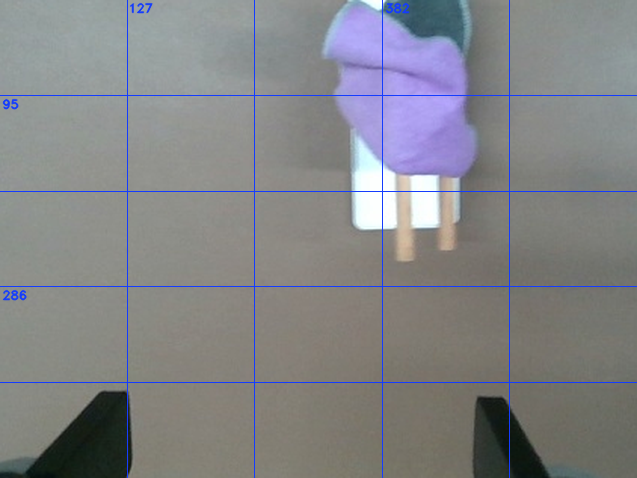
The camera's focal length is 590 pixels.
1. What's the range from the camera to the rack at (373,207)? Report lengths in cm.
60.2 centimeters.
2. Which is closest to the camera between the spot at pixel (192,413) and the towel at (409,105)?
The towel at (409,105).
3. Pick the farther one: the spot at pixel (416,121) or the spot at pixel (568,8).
The spot at pixel (568,8).
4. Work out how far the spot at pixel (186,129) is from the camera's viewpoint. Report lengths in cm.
59.8 centimeters.
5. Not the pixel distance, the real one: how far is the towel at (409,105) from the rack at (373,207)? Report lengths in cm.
17.1 centimeters.
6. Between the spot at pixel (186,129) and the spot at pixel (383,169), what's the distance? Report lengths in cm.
20.5 centimeters.
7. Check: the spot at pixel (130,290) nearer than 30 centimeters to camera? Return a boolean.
False
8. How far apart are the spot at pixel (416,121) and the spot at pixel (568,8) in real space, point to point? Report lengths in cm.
23.8 centimeters.
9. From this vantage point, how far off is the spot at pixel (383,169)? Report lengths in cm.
59.2 centimeters.
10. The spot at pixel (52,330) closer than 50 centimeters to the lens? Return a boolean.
False
